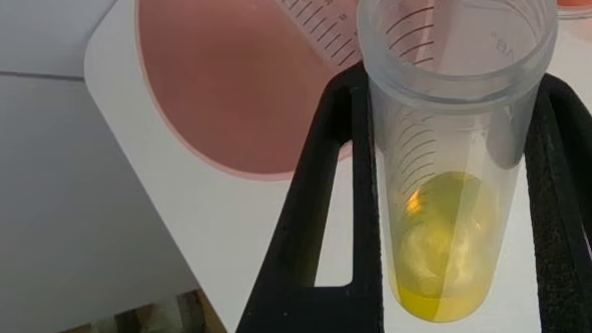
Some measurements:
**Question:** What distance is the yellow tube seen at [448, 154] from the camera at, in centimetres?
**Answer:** 11.3 centimetres

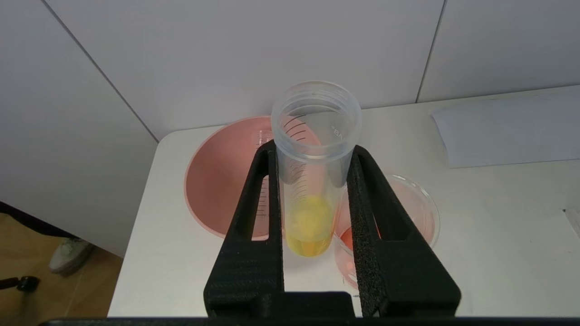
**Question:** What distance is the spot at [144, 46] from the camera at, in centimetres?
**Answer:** 33.7 centimetres

